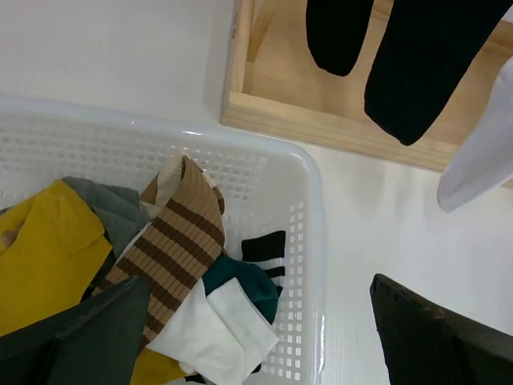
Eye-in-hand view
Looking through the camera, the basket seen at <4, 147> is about 33.9 cm away.
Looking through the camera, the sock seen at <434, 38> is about 27.3 cm away.
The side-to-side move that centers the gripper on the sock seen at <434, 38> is 12.8 cm right.
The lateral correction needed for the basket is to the left.
